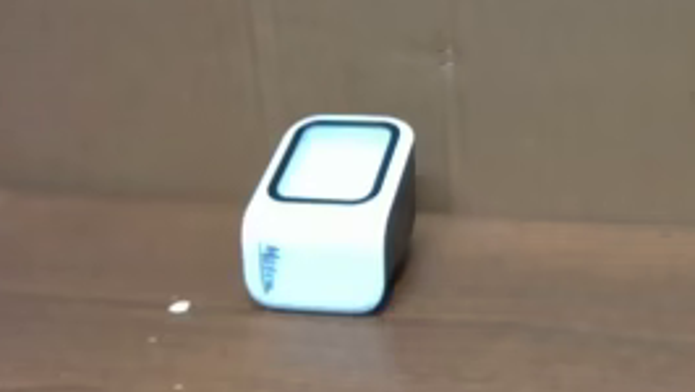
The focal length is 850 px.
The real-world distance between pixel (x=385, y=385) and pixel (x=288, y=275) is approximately 10.8 cm.
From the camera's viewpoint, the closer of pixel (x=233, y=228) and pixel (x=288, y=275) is pixel (x=288, y=275).
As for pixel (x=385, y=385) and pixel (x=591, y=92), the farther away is pixel (x=591, y=92).
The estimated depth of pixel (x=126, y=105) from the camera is 73.6 cm.
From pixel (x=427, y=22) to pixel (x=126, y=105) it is 26.5 cm.
